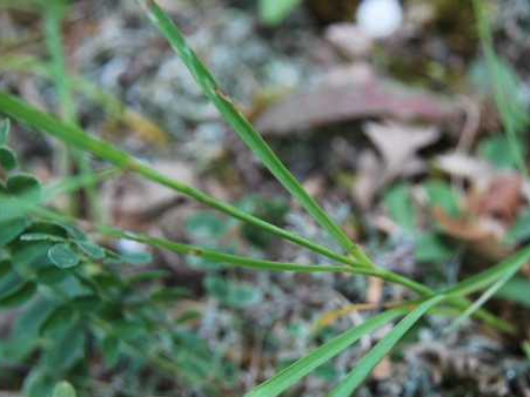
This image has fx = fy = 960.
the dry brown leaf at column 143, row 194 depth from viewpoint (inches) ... 12
